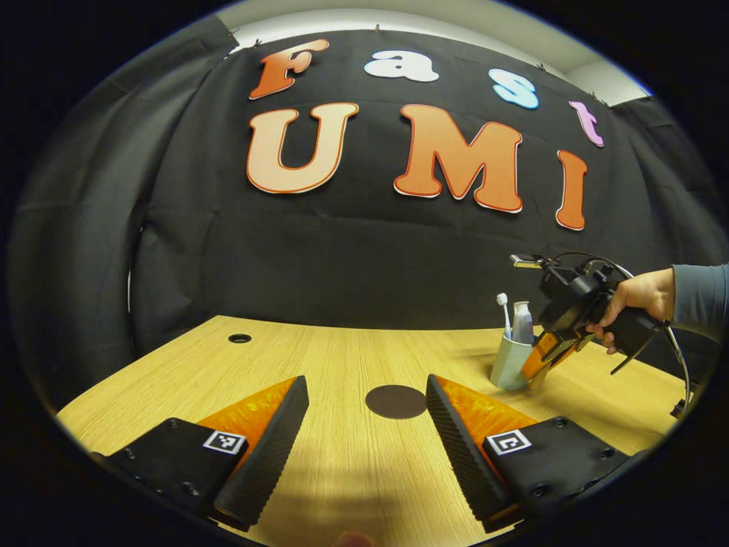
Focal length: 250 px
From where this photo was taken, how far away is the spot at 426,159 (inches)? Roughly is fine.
Around 22 inches.

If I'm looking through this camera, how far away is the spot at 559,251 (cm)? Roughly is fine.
62 centimetres.

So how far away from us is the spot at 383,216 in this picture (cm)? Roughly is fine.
About 59 centimetres from the camera.

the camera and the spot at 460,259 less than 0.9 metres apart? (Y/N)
Y

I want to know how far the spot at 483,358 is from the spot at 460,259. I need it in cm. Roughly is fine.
Around 30 centimetres.

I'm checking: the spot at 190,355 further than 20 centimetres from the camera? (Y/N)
Y

